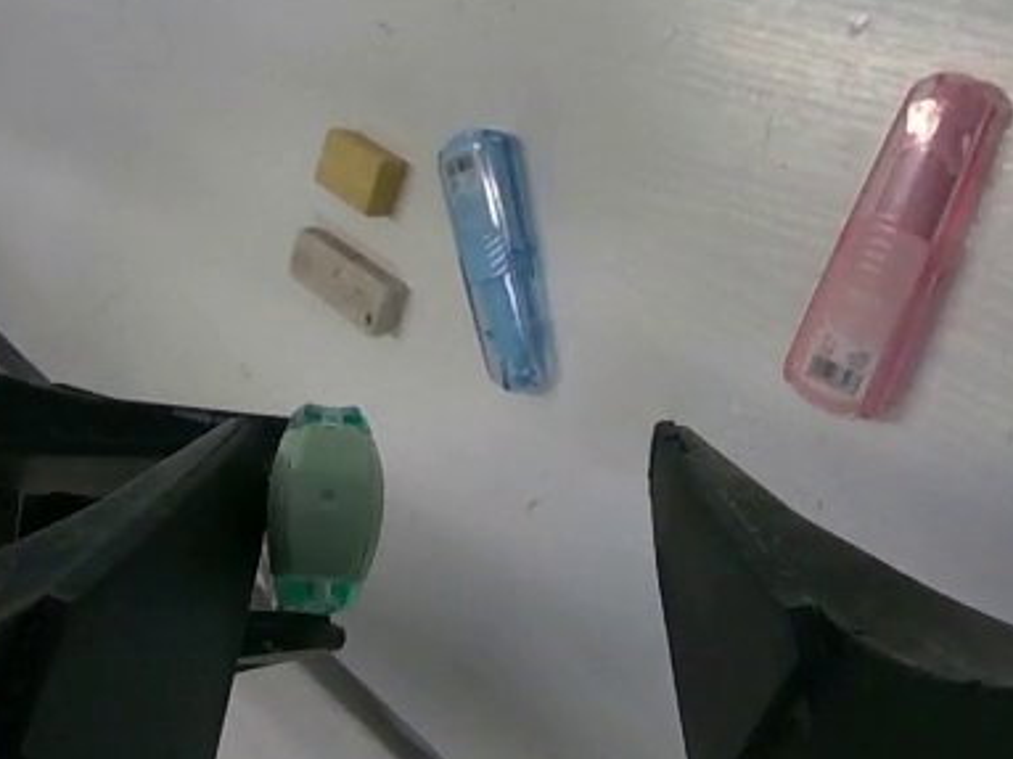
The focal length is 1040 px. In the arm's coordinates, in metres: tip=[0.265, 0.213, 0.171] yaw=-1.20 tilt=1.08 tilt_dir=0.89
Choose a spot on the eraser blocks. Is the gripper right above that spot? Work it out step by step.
Eraser blocks: at (347, 281)
Going straight down, the gripper lands at: (456, 445)
Offset right in the image ≈ -0.193 m
Offset up in the image ≈ 0.030 m
Image right, in the arm's axes = (cos(yaw), sin(yaw)) = (cos(-1.20), sin(-1.20)) = (0.362, -0.932)
Image up, in the arm's axes = (-sin(yaw), cos(yaw)) = (0.932, 0.362)
Move = offset right × image right + offset up × image up = -0.193 × (0.362, -0.932) + 0.030 × (0.932, 0.362) = (-0.042, 0.191) m
Goal = tip + move = (0.265, 0.213) + (-0.042, 0.191) = (0.223, 0.404) m
Length of the move = √((-0.042)² + 0.191²) = 0.196 m
Lined up (within 0.02 m)? 0.196 ≥ 0.02, so no
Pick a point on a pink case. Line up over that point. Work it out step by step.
Pink case: at (897, 241)
Going straight down, the gripper lands at: (456, 445)
Offset right in the image ≈ 0.007 m
Offset up in the image ≈ 0.036 m
Image right, in the arm's axes = (cos(yaw), sin(yaw)) = (cos(-1.20), sin(-1.20)) = (0.362, -0.932)
Image up, in the arm's axes = (-sin(yaw), cos(yaw)) = (0.932, 0.362)
Move = offset right × image right + offset up × image up = 0.007 × (0.362, -0.932) + 0.036 × (0.932, 0.362) = (0.036, 0.007) m
Goal = tip + move = (0.265, 0.213) + (0.036, 0.007) = (0.301, 0.220) m
Length of the move = √(0.036² + 0.007²) = 0.037 m
Lined up before the move (within 0.02 m)? 0.037 ≥ 0.02, so no
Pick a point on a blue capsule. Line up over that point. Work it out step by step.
Blue capsule: at (498, 257)
Going straight down, the gripper lands at: (456, 445)
Offset right in the image ≈ -0.118 m, after correcting for the viewing angle (in raw pixels, the point is right of the landing spot)
Offset up in the image ≈ 0.036 m
Image right, in the arm's axes = (cos(yaw), sin(yaw)) = (cos(-1.20), sin(-1.20)) = (0.362, -0.932)
Image up, in the arm's axes = (-sin(yaw), cos(yaw)) = (0.932, 0.362)
Move = offset right × image right + offset up × image up = -0.118 × (0.362, -0.932) + 0.036 × (0.932, 0.362) = (-0.009, 0.123) m
Goal = tip + move = (0.265, 0.213) + (-0.009, 0.123) = (0.256, 0.336) m
Length of the move = √((-0.009)² + 0.123²) = 0.123 m
Lined up before the move (within 0.02 m)? 0.123 ≥ 0.02, so no
